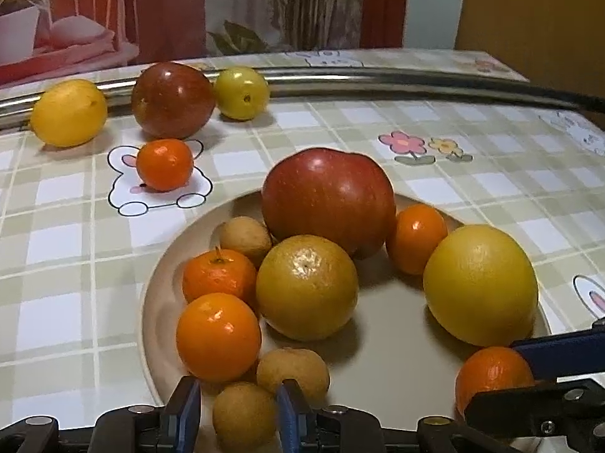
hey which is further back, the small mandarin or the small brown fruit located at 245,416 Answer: the small mandarin
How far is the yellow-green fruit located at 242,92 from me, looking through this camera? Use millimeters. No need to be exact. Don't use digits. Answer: three hundred sixty-one millimetres
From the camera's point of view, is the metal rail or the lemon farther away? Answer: the metal rail
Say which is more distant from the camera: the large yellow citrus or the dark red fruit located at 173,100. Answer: the dark red fruit
